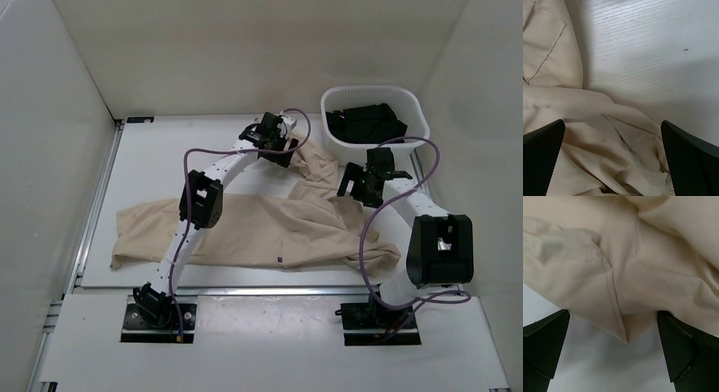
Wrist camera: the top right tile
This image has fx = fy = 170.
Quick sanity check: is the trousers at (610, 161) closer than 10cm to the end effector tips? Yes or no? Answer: Yes
